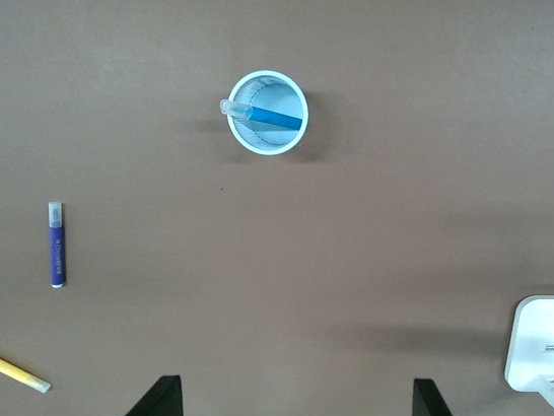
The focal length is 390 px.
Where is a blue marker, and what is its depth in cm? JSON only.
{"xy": [57, 238], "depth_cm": 56.8}
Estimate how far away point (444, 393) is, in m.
0.661
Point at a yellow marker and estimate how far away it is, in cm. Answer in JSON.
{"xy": [42, 383], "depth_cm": 64.6}
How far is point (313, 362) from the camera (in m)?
0.642
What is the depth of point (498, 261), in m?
0.591
